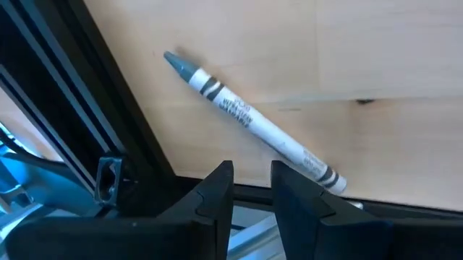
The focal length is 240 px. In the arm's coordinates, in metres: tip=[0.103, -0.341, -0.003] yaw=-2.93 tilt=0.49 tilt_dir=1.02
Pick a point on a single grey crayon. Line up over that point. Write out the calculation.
Single grey crayon: pixel (252, 120)
Spot straight below the gripper: (261, 155)
Offset right in the image ≈ -0.004 m
Offset up in the image ≈ 0.023 m
Image right, in the arm's axes = (cos(yaw), sin(yaw)) = (cos(-2.93), sin(-2.93)) = (-0.978, -0.210)
Image up, in the arm's axes = (-sin(yaw), cos(yaw)) = (0.210, -0.978)
Move = offset right × image right + offset up × image up = -0.004 × (-0.978, -0.210) + 0.023 × (0.210, -0.978) = (0.009, -0.022) m
New position = tip + move = (0.103, -0.341) + (0.009, -0.022) = (0.112, -0.363) m
Distance to move = √(0.009² + (-0.022)²) = 0.024 m
Lined up before moving (within 0.02 m)? 0.024 ≥ 0.02, so no
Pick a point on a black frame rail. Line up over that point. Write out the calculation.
Black frame rail: pixel (108, 108)
Spot straight below the gripper: (261, 155)
Offset right in the image ≈ -0.083 m
Offset up in the image ≈ 0.016 m
Image right, in the arm's axes = (cos(yaw), sin(yaw)) = (cos(-2.93), sin(-2.93)) = (-0.978, -0.210)
Image up, in the arm's axes = (-sin(yaw), cos(yaw)) = (0.210, -0.978)
Move = offset right × image right + offset up × image up = -0.083 × (-0.978, -0.210) + 0.016 × (0.210, -0.978) = (0.085, 0.002) m
New position = tip + move = (0.103, -0.341) + (0.085, 0.002) = (0.188, -0.339) m
Distance to move = √(0.085² + 0.002²) = 0.085 m
Lined up before moving (within 0.02 m)? 0.085 ≥ 0.02, so no
